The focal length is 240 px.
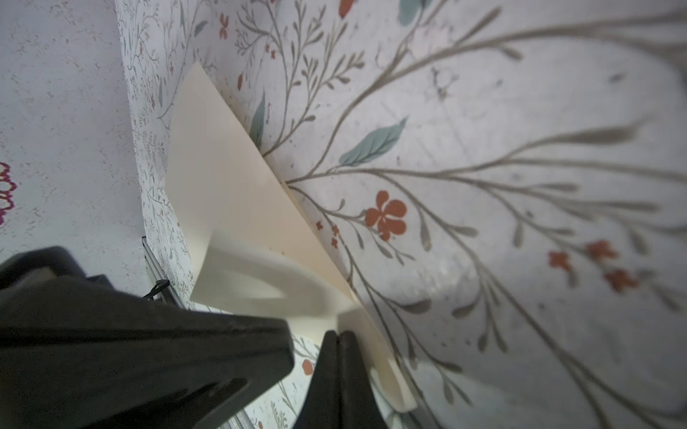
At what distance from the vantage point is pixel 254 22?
0.118m

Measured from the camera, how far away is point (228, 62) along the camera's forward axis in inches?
5.62

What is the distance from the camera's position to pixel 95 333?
0.066 m

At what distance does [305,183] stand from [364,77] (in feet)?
0.152

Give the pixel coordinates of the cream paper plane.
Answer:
(229, 193)

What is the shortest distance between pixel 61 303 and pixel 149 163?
0.393 metres

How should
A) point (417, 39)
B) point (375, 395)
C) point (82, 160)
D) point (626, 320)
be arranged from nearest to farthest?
point (626, 320), point (417, 39), point (375, 395), point (82, 160)

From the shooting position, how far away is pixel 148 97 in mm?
322

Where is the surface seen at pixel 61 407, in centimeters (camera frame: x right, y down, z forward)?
(-6.3, 4.1, 5.3)

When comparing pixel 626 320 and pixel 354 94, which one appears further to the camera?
pixel 354 94

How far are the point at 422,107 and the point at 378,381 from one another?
8.9 centimetres

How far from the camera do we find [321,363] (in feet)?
0.247

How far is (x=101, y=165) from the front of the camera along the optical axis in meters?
0.498

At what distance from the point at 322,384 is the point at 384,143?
0.068 metres

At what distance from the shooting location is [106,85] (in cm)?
48.0

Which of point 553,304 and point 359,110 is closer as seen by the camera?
point 553,304

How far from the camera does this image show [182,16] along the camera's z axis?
19.0 cm

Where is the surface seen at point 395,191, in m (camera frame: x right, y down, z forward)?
(0.017, -0.005, 0.074)
